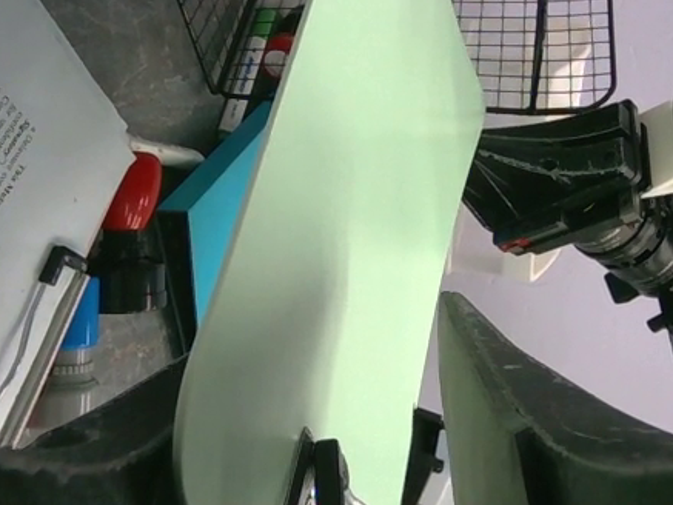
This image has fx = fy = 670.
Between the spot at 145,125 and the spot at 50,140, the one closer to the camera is the spot at 50,140.
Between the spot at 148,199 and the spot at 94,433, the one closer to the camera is the spot at 94,433.
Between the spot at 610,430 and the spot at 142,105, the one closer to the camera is the spot at 610,430.
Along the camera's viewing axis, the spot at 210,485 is 81 millimetres out.
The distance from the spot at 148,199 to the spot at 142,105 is 73 millimetres.
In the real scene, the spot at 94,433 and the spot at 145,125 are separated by 320 millimetres, point to point.
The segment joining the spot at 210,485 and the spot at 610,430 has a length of 46 millimetres.
